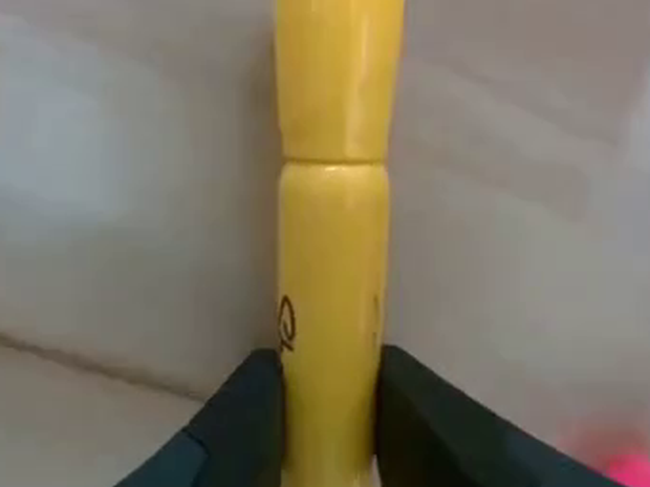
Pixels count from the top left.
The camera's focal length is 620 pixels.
measured depth of the spot at pixel 373,67:
86 mm.
the spot at pixel 429,105 camera range:
102 mm.
viewer distance to the spot at pixel 312,228:
87 mm.
farther target (the spot at pixel 371,394, the spot at pixel 633,300):
The spot at pixel 633,300.
distance the spot at pixel 373,67 to the spot at pixel 633,300:
67 mm.
the spot at pixel 230,312 depth value:
104 mm.
